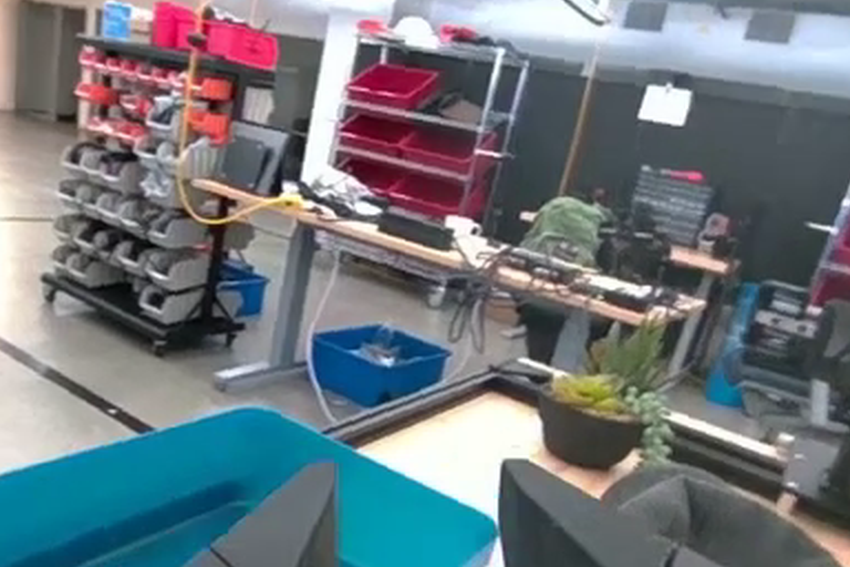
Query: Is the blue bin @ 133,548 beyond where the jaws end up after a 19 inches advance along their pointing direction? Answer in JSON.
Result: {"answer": false}
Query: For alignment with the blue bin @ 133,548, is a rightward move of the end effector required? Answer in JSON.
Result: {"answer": false}
